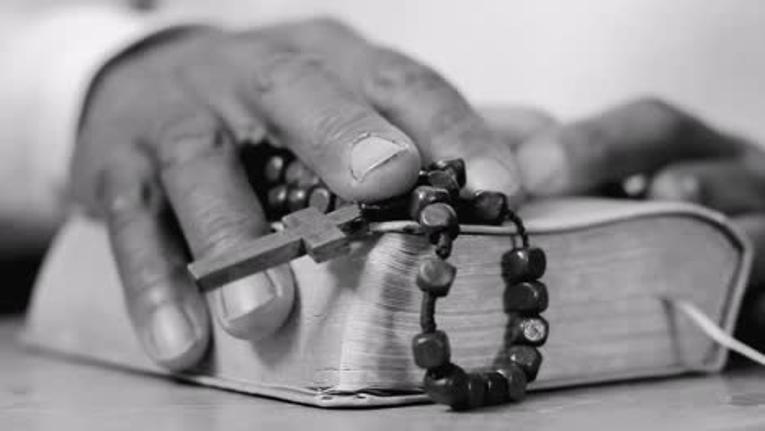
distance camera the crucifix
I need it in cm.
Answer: 41
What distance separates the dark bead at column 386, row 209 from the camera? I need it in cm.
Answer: 42
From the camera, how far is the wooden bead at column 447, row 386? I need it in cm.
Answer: 40
